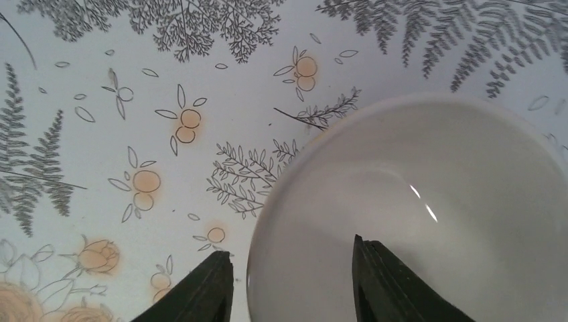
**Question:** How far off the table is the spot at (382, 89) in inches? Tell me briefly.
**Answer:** Its height is 0.0 inches.

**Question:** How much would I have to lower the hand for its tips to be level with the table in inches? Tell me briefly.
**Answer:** The tips are 2.1 inches up.

